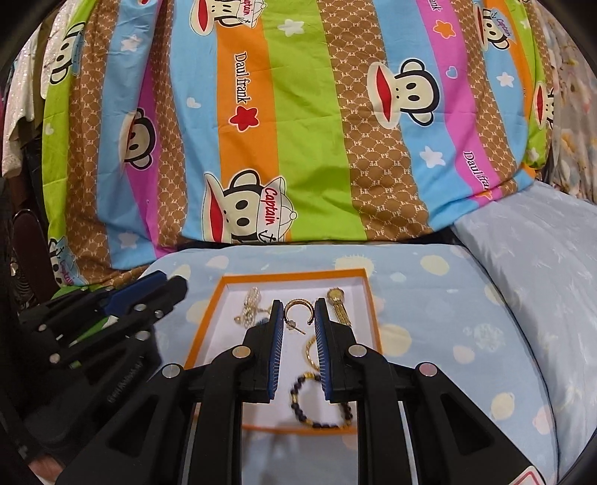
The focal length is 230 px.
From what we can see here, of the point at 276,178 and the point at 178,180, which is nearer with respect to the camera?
the point at 276,178

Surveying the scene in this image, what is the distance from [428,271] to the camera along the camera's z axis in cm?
32.5

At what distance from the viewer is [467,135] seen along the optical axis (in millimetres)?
424

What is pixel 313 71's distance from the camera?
1.381ft

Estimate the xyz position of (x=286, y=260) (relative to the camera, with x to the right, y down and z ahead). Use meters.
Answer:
(-0.023, 0.015, 0.391)

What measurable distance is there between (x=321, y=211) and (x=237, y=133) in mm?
258

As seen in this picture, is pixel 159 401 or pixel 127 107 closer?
pixel 159 401

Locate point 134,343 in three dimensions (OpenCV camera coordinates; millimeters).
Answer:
(-74, 41, 77)

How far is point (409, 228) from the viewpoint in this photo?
41.5cm

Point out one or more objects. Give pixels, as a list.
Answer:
- dark beaded bracelet [321, 404]

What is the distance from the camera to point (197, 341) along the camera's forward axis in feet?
0.791

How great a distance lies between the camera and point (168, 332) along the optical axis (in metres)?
0.282

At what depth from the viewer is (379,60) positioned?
397mm

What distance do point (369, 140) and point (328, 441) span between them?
52.4 centimetres

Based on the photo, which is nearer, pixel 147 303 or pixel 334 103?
pixel 147 303

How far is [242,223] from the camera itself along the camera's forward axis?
0.470 metres

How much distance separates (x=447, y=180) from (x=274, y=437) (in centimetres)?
54.0
